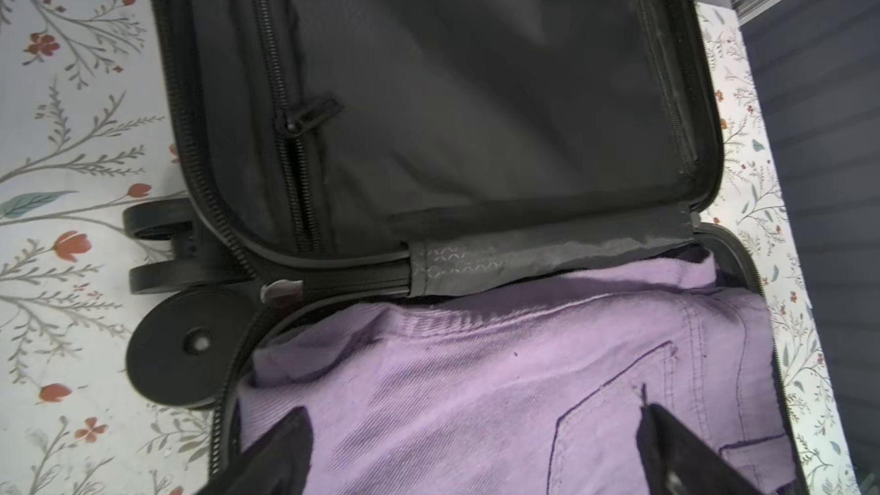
Determine the axial distance between the fingertips and the purple garment at (x=472, y=403). Measure in inches. Tell me briefly.
2.2 inches from the fingertips.

